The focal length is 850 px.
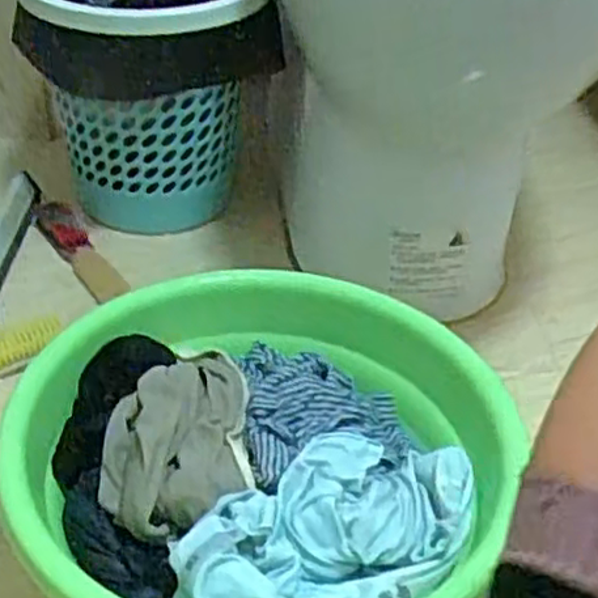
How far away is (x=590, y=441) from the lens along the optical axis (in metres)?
0.343

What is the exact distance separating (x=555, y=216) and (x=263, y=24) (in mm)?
403

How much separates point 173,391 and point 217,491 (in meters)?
0.087

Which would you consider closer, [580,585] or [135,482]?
[580,585]

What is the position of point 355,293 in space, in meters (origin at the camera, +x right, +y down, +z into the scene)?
(0.046, -0.004, 0.716)

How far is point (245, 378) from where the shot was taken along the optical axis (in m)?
0.685

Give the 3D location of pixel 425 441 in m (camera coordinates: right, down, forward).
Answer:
(0.103, 0.117, 0.698)

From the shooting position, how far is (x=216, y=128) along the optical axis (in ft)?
3.058

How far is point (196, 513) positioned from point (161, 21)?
0.469m

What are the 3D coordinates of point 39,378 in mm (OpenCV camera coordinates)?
(-196, 60, 629)

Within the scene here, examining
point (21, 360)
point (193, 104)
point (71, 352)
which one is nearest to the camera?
point (71, 352)

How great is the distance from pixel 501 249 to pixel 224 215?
1.076 feet

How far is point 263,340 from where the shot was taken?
2.444 ft

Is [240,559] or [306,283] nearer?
[240,559]

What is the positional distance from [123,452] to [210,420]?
0.069 m

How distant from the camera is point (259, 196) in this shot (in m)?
1.003

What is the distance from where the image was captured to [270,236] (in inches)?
40.36

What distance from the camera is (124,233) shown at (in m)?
0.974

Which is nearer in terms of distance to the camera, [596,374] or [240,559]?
[596,374]

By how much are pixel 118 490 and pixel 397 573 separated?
203mm

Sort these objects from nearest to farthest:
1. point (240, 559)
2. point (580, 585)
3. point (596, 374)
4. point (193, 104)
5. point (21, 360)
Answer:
point (580, 585) → point (596, 374) → point (240, 559) → point (21, 360) → point (193, 104)

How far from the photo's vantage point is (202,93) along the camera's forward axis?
0.890m

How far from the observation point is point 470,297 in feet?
2.927
